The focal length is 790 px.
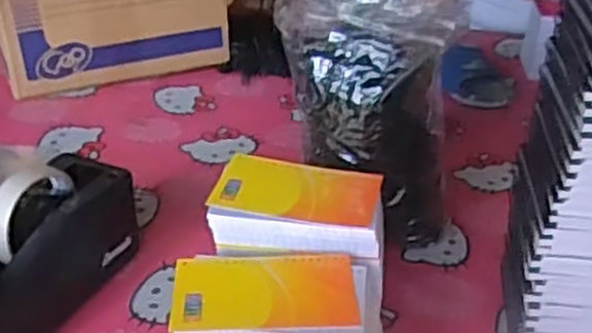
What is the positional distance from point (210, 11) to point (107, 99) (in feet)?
0.59

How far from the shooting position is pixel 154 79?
3.603 feet

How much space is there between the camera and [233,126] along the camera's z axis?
3.264 ft

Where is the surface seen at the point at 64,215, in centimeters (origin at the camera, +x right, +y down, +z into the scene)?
(-18.9, 4.0, 66.2)

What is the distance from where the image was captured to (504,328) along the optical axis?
0.68 meters

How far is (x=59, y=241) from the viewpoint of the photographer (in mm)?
655

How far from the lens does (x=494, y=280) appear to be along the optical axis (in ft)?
2.44

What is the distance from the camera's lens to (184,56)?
110.1cm

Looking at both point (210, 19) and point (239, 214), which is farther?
point (210, 19)

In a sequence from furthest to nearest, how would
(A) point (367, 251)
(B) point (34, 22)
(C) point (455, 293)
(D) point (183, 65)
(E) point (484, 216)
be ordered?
(D) point (183, 65) > (B) point (34, 22) > (E) point (484, 216) > (C) point (455, 293) > (A) point (367, 251)

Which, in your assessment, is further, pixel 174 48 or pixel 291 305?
pixel 174 48

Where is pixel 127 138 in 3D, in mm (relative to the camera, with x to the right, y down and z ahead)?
(-200, -34, 961)

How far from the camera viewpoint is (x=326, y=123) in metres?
0.68

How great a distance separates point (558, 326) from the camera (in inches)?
24.19

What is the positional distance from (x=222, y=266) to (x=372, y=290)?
11.7 cm

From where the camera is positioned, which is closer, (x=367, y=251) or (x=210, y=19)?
(x=367, y=251)

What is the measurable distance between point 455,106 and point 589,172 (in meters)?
0.52

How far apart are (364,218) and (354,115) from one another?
9.7 centimetres

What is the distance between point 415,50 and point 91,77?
0.55 metres

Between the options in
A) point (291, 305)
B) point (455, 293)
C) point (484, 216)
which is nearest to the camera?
point (291, 305)

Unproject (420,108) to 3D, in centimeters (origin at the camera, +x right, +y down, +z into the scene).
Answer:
(11.4, -5.3, 71.4)

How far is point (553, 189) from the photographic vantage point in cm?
56.1
